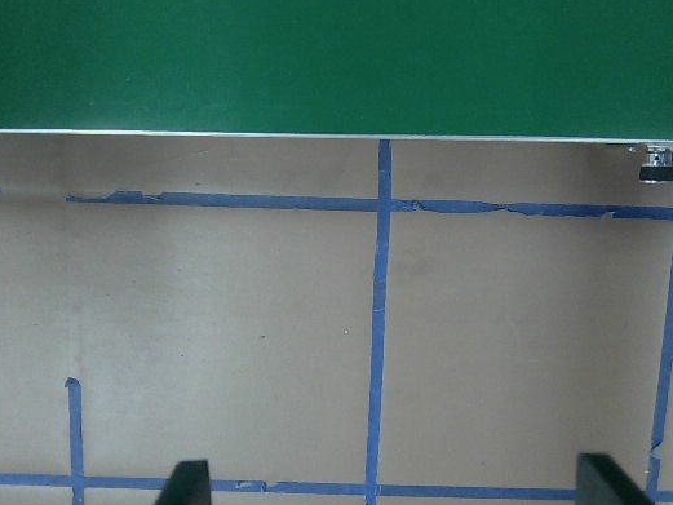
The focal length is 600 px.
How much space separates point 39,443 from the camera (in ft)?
1.637

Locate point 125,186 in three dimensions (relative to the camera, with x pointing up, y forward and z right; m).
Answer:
(0.051, 0.471, -0.164)

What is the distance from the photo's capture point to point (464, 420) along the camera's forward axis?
49.4 centimetres

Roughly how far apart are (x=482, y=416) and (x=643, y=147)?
0.794 feet

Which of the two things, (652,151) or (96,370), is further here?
(96,370)

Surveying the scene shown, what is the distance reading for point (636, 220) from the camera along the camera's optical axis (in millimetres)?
472

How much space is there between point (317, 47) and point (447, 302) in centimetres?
22.2

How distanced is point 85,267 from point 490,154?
1.085 feet

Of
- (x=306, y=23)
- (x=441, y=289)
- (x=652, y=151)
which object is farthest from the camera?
(x=441, y=289)

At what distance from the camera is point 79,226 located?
47.5 cm

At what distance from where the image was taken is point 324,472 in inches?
19.73

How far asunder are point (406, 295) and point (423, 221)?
0.199 feet

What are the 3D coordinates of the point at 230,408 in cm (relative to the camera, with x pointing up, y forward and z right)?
(-12.8, 49.5, -8.7)

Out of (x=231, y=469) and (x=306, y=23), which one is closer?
(x=306, y=23)

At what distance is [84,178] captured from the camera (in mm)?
470

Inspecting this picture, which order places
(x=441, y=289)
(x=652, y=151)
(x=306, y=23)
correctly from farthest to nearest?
(x=441, y=289) → (x=652, y=151) → (x=306, y=23)

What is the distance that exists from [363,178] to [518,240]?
13.2 centimetres

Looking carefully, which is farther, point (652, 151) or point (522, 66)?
point (652, 151)

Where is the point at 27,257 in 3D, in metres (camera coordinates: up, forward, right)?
(-0.004, 0.479, -0.244)

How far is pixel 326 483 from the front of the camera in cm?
50.3

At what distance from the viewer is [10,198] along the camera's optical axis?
473 mm

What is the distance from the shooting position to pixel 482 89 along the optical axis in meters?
0.389
